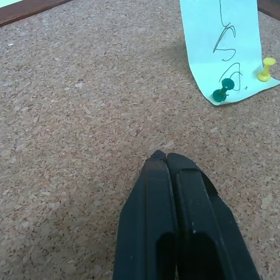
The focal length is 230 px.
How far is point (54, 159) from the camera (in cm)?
10.3
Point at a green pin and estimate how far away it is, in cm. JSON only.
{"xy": [223, 91], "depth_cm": 12.2}
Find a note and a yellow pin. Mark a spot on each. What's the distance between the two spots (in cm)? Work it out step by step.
Note: at (221, 44), depth ~ 13.6 cm
Yellow pin: at (265, 68), depth ~ 13.3 cm
Offset in the image plane ~ 2.9 cm
Depth offset = 13.6 - 13.3 = 0.3 cm
Distance = sqrt(offset in the image plane**2 + depth offset**2) = sqrt(2.9**2 + 0.3**2) = 2.9 cm
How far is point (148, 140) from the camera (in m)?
0.111
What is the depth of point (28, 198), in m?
0.093
